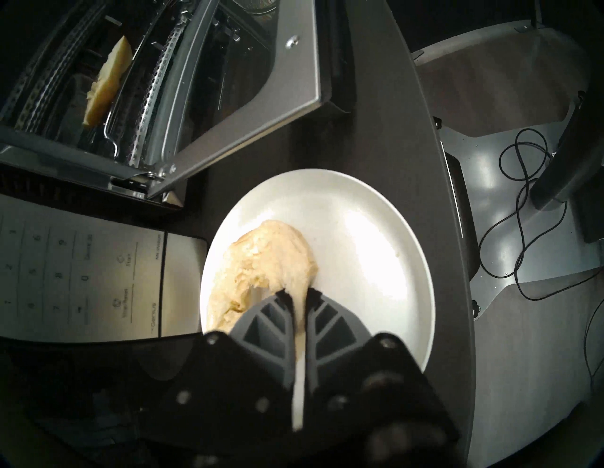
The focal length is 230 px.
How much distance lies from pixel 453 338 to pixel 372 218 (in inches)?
3.17

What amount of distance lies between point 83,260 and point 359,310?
0.182m

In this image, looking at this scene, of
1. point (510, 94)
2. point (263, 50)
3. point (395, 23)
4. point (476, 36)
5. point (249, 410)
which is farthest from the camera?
point (476, 36)

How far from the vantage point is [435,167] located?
134 millimetres

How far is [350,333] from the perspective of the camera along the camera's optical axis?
0.083 meters

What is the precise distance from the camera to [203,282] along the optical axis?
0.660 ft

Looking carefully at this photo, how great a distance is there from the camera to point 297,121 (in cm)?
20.2

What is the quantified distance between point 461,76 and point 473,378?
4.173 ft

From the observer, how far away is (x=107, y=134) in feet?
0.572

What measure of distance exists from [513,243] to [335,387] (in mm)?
903

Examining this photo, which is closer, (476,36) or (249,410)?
(249,410)

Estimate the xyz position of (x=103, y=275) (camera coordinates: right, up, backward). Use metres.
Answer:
(-0.134, -0.030, -0.137)

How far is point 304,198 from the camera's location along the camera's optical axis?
0.548 feet

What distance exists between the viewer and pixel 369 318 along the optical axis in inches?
5.34

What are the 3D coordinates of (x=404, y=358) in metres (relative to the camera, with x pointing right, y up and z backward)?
(0.033, -0.040, -0.068)

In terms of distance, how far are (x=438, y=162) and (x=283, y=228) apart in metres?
0.103

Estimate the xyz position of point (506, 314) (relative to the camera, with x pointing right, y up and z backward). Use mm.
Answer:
(681, -269, -639)

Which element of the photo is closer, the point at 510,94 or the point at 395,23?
the point at 395,23

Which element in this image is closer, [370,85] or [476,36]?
[370,85]

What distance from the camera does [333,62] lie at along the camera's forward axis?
0.142 m

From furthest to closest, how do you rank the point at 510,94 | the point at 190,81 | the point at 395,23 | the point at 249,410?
the point at 510,94
the point at 190,81
the point at 395,23
the point at 249,410

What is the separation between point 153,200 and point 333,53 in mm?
197

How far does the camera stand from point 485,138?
74.6 centimetres
